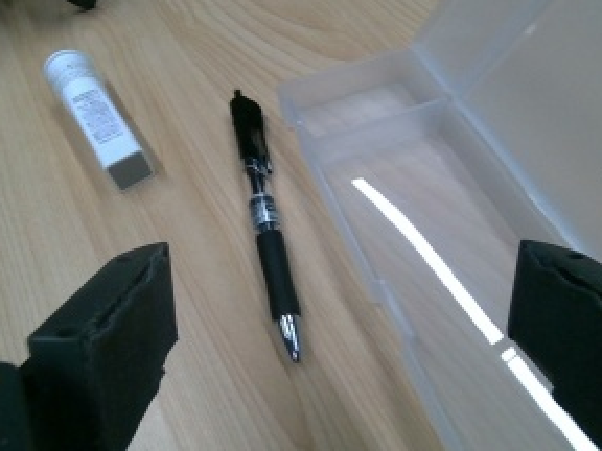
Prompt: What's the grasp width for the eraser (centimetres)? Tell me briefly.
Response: For the eraser, the width is 2.1 cm.

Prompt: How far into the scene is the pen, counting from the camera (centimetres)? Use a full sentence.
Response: The pen has a depth from the camera of 19.1 cm.

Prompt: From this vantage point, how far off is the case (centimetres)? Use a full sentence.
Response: The picture puts the case at a depth of 19.6 cm.

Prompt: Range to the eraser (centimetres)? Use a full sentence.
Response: The z-distance from the camera to the eraser is 21.6 cm.

